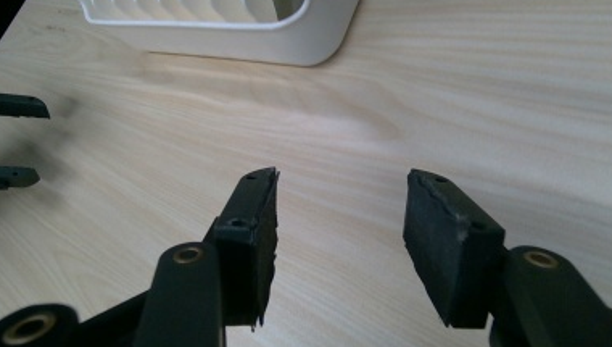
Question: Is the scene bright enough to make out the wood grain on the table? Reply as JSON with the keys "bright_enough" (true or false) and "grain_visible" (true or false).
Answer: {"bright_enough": true, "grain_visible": true}

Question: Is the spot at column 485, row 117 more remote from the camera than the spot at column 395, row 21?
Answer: No

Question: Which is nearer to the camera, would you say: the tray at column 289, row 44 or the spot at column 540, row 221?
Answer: The spot at column 540, row 221

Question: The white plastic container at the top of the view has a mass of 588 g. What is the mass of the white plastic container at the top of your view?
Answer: 588 g

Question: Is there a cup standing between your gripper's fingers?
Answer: No, there is no cup between my gripper's fingers.

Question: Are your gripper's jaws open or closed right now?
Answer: They are open.

